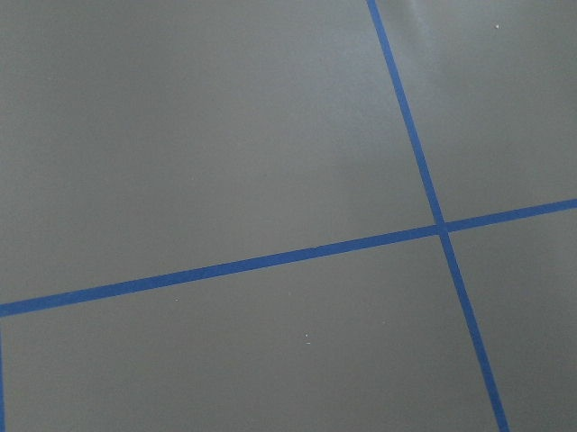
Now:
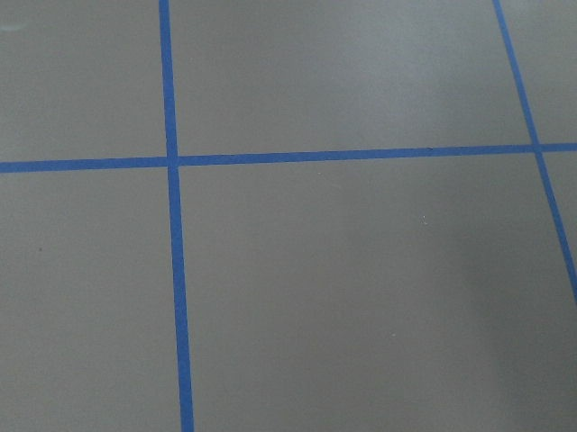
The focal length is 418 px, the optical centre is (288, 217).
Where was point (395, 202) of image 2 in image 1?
[272, 321]
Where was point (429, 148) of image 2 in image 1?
[312, 247]
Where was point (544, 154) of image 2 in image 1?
[450, 234]
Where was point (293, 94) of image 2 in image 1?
[143, 205]
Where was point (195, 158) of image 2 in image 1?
[20, 304]
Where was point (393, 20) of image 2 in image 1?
[264, 96]
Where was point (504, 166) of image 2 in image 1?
[403, 256]
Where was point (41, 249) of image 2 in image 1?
out of view
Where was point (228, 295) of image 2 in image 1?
out of view
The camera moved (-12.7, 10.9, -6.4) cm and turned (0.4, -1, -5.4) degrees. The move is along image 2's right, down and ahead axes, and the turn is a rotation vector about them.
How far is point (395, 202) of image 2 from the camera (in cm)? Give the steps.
Match in image 1: (272, 321)
Lens distortion: small
With the camera's turn undone = (272, 321) rotated by (-0.4, 1, 5.4) degrees = (269, 322)
Parallax in x = 269 − 395 = -126 px
Pixels from centre = 269 − 288 = -19 px
Depth = (focal length × move right − pixels from centre × move ahead) / parallax = (418 × (-12.7) − (-19) × (-6.4)) / (-126) = (-5308.6 − 121.6) / (-126) = -5430.2 / (-126) = 43.1 cm
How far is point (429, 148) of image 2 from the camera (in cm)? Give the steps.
Match in image 1: (312, 247)
Lens distortion: small
With the camera's turn undone = (312, 247) rotated by (-0.4, 1, 5.4) degrees = (316, 252)
Parallax in x = 316 − 429 = -113 px
Pixels from centre = 316 − 288 = 28 px
Depth = (focal length × move right − pixels from centre × move ahead) / parallax = (418 × (-12.7) − 28 × (-6.4)) / (-113) = (-5308.6 − (-179.2)) / (-113) = -5129.4 / (-113) = 45.4 cm
